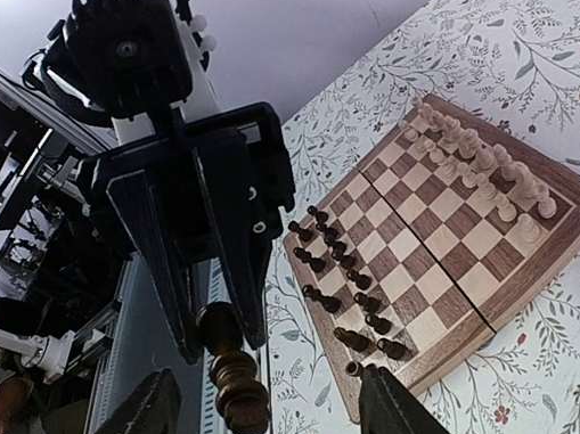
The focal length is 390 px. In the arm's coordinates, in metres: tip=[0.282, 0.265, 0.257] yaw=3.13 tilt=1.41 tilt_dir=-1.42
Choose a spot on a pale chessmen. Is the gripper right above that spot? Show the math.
Pale chessmen: pixel (547, 204)
Going straight down, the gripper lands at: (273, 391)
Offset right in the image ≈ 0.116 m
Offset up in the image ≈ 0.153 m
Image right, in the arm's axes = (cos(yaw), sin(yaw)) = (cos(3.13), sin(3.13)) = (-1.000, 0.012)
Image up, in the arm's axes = (-sin(yaw), cos(yaw)) = (-0.012, -1.000)
Move = offset right * image right + offset up * image up = 0.116 * (-1.000, 0.012) + 0.153 * (-0.012, -1.000) = (-0.118, -0.152) m
Target = tip + move = (0.282, 0.265) + (-0.118, -0.152) = (0.164, 0.113) m
Distance to move = sqrt((-0.118)^2 + (-0.152)^2) = 0.192 m
Lined up (within 0.02 m)? 0.192 >= 0.02, so no
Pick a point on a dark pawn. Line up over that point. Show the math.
Dark pawn: pixel (394, 351)
Going straight down, the gripper lands at: (273, 391)
Offset right in the image ≈ -0.056 m (measured in the arm's xy plane; from this camera angle, the point appears right of the landing spot)
Offset up in the image ≈ 0.108 m
Image right, in the arm's axes = (cos(yaw), sin(yaw)) = (cos(3.13), sin(3.13)) = (-1.000, 0.012)
Image up, in the arm's axes = (-sin(yaw), cos(yaw)) = (-0.012, -1.000)
Move = offset right * image right + offset up * image up = -0.056 * (-1.000, 0.012) + 0.108 * (-0.012, -1.000) = (0.055, -0.109) m
Target = tip + move = (0.282, 0.265) + (0.055, -0.109) = (0.337, 0.156) m
Distance to move = sqrt(0.055^2 + (-0.109)^2) = 0.122 m
Lined up before moving (within 0.02 m)? 0.122 >= 0.02, so no
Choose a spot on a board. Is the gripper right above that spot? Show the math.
Board: pixel (454, 271)
Going straight down, the gripper lands at: (273, 391)
Offset right in the image ≈ 0.016 m
Offset up in the image ≈ 0.155 m
Image right, in the arm's axes = (cos(yaw), sin(yaw)) = (cos(3.13), sin(3.13)) = (-1.000, 0.012)
Image up, in the arm's axes = (-sin(yaw), cos(yaw)) = (-0.012, -1.000)
Move = offset right * image right + offset up * image up = 0.016 * (-1.000, 0.012) + 0.155 * (-0.012, -1.000) = (-0.018, -0.155) m
Target = tip + move = (0.282, 0.265) + (-0.018, -0.155) = (0.264, 0.110) m
Distance to move = sqrt((-0.018)^2 + (-0.155)^2) = 0.156 m
Lined up (within 0.02 m)? 0.156 >= 0.02, so no
